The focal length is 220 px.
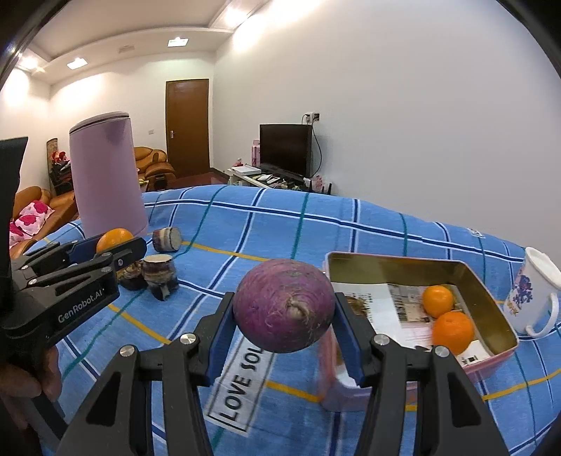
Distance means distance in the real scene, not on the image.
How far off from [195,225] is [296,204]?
0.17m

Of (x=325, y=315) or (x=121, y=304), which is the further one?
(x=121, y=304)

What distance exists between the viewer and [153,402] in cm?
10.8

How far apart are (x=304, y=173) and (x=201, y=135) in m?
3.19

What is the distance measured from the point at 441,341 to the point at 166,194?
505mm

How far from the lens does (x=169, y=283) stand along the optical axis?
0.21m

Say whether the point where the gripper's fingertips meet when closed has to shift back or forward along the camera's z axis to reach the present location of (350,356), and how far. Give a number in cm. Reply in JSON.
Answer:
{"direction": "back", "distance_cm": 5.3}

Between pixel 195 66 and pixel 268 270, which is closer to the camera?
pixel 268 270

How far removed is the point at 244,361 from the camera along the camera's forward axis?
0.510 feet

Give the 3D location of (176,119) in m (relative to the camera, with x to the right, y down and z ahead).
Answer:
(-2.088, -2.384, 3.343)

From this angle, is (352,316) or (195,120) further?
(195,120)

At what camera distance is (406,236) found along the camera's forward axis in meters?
0.27

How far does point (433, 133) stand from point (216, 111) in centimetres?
379.8

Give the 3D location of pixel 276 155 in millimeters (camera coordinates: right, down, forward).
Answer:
(-59, -827, 1955)

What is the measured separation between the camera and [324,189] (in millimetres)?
1535

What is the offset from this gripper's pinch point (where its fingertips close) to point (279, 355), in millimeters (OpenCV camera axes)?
(-4, 60, 36)

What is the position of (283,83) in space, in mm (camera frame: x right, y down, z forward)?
(8, -1603, 1757)

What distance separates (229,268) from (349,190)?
56.88 inches

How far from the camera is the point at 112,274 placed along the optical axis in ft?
0.29

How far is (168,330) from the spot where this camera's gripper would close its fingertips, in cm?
13.0

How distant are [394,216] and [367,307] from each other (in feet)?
0.52

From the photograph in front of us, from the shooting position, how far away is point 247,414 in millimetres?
115

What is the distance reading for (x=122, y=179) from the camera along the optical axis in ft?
0.88

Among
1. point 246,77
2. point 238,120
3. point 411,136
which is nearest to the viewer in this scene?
point 411,136

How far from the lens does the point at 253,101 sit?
90.65 inches

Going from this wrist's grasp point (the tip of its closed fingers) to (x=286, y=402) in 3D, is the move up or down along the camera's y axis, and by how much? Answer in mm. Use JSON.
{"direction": "down", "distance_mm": 82}

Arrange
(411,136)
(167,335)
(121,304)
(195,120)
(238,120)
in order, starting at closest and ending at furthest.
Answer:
1. (167,335)
2. (121,304)
3. (411,136)
4. (238,120)
5. (195,120)
